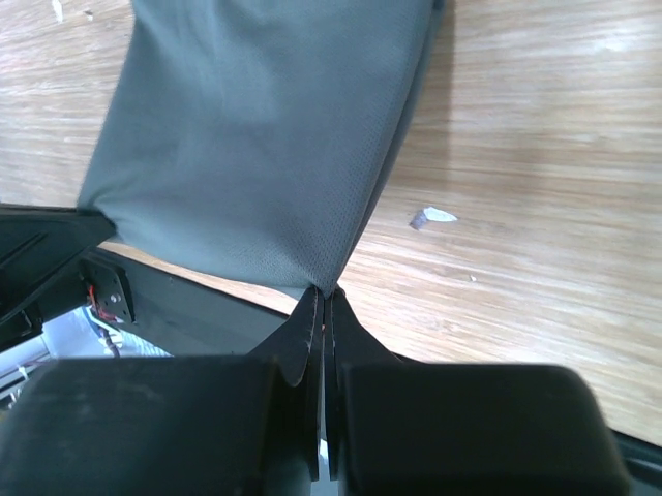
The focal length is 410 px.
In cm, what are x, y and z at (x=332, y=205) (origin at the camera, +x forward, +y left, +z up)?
(15.8, 0.0, 1.7)

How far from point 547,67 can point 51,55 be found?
1.312ft

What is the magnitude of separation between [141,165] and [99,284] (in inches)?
11.22

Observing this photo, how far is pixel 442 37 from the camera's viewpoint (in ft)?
0.546

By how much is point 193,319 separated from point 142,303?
9.1 centimetres

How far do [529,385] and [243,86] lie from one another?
0.213 meters

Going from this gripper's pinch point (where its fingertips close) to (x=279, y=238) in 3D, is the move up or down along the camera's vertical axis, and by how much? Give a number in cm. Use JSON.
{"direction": "up", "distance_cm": 2.2}

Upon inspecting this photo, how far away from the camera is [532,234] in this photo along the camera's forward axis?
0.176 meters

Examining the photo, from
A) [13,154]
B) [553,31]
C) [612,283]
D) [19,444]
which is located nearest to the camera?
[19,444]

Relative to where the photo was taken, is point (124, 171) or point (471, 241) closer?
point (471, 241)

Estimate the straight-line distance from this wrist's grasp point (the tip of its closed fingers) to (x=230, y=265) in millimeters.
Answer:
55

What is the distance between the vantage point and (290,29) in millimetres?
195

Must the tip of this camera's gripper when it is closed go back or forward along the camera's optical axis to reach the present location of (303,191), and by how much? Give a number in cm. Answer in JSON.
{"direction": "forward", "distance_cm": 2.4}

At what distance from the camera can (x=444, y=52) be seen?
0.552 ft

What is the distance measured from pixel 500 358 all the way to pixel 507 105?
0.408 ft

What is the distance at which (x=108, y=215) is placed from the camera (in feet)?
0.802

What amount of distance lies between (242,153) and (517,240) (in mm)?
139

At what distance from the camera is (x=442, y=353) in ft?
0.752

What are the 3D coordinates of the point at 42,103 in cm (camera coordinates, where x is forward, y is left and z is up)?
(39.7, 28.7, 14.3)

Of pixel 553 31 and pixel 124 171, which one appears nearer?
pixel 553 31

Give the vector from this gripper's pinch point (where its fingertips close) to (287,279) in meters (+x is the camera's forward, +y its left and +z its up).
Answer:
(0.007, 0.015, 0.006)

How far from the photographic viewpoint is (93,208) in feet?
0.809

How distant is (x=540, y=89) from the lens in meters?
0.154

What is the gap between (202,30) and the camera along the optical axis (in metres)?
0.225

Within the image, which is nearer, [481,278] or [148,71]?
[481,278]

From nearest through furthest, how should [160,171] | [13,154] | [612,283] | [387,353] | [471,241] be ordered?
[387,353] < [612,283] < [471,241] < [160,171] < [13,154]

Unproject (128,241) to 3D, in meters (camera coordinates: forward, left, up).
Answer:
(0.243, 0.123, 0.004)
